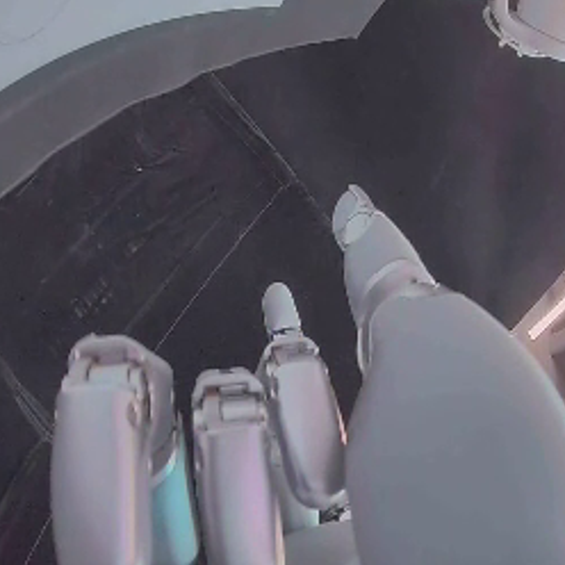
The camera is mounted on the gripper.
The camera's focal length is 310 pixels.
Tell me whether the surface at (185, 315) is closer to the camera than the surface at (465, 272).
yes
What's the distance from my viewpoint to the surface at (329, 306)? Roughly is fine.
about 834 mm
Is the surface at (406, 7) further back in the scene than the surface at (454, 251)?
no
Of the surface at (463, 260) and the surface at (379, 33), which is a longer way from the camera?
the surface at (463, 260)
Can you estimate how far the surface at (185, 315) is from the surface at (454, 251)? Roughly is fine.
about 838 mm
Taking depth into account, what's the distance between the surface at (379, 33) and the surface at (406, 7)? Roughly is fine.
about 98 mm
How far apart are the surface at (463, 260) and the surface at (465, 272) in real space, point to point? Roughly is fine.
about 39 mm
